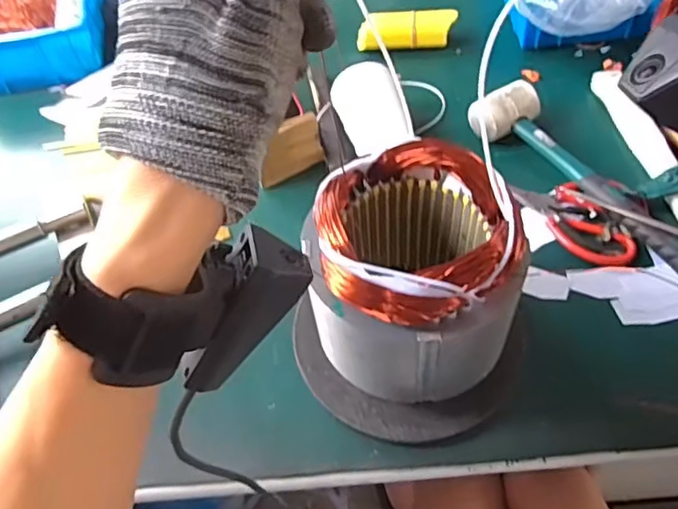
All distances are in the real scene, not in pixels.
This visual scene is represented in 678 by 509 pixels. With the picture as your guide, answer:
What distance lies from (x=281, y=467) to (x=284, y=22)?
0.378m

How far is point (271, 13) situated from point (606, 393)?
441 millimetres

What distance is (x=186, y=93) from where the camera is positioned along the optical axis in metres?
0.168

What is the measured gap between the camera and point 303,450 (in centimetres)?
47.6

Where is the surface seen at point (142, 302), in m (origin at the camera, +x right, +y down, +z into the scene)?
(-0.063, 0.015, 0.186)

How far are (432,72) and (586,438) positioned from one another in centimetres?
48.9

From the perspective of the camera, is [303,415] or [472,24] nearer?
[303,415]

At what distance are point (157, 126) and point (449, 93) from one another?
1.995 ft

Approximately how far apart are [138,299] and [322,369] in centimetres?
32.5

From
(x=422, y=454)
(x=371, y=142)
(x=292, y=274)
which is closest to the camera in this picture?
(x=292, y=274)

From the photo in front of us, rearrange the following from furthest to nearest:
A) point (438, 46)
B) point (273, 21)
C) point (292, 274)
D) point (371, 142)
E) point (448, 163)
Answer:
point (438, 46) > point (371, 142) > point (448, 163) > point (292, 274) > point (273, 21)

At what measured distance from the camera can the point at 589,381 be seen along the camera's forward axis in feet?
1.632

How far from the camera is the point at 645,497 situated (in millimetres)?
740

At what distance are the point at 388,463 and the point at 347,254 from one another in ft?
0.631

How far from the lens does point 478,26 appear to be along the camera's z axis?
77.5cm

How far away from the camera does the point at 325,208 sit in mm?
383

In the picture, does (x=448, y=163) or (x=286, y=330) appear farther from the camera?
(x=286, y=330)

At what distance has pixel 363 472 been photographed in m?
0.461

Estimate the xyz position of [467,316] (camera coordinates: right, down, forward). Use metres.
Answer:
(0.084, 0.040, 0.380)

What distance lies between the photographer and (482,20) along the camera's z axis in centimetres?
77.8

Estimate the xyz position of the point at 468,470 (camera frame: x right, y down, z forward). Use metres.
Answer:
(0.100, 0.167, 0.457)

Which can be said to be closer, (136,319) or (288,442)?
(136,319)

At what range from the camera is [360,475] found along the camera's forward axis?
0.460 metres
